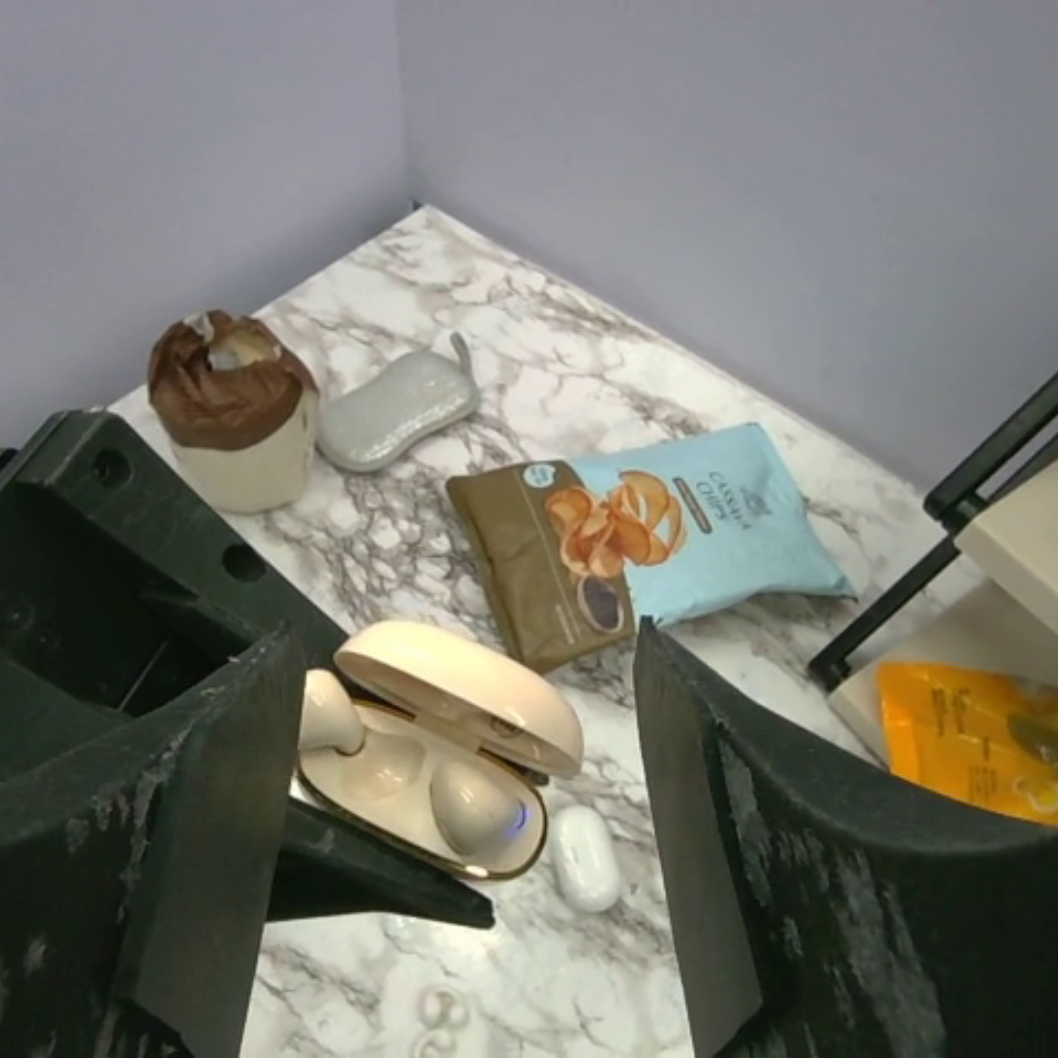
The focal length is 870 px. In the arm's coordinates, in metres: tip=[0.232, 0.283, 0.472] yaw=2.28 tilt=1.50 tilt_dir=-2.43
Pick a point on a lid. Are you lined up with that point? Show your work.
Lid: at (430, 671)
Where the gripper would land, going straight down: (467, 694)
Offset right in the picture ≈ -0.007 m
Offset up in the picture ≈ 0.003 m
Picture right, in the arm's axes = (cos(yaw), sin(yaw)) = (cos(2.28), sin(2.28)) = (-0.651, 0.759)
Picture up, in the arm's axes = (-sin(yaw), cos(yaw)) = (-0.759, -0.651)
Move = offset right × picture right + offset up × picture up = -0.007 × (-0.651, 0.759) + 0.003 × (-0.759, -0.651) = (0.002, -0.007) m
Target = tip + move = (0.232, 0.283) + (0.002, -0.007) = (0.234, 0.276) m
Distance to move = √(0.002² + (-0.007)²) = 0.007 m
Lined up (within 0.02 m)? 0.007 < 0.02, so yes
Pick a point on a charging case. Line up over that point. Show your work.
Charging case: at (463, 704)
Where the gripper would land, going straight down: (467, 694)
Offset right in the picture ≈ -0.001 m
Offset up in the picture ≈ -0.001 m
Picture right, in the arm's axes = (cos(yaw), sin(yaw)) = (cos(2.28), sin(2.28)) = (-0.651, 0.759)
Picture up, in the arm's axes = (-sin(yaw), cos(yaw)) = (-0.759, -0.651)
Move = offset right × picture right + offset up × picture up = -0.001 × (-0.651, 0.759) + (-0.001) × (-0.759, -0.651) = (0.001, 0.000) m
Target = tip + move = (0.232, 0.283) + (0.001, 0.000) = (0.233, 0.283) m
Distance to move = √(0.001² + 0.000²) = 0.001 m
Already lined up (within 0.02 m)? 0.001 < 0.02, so yes
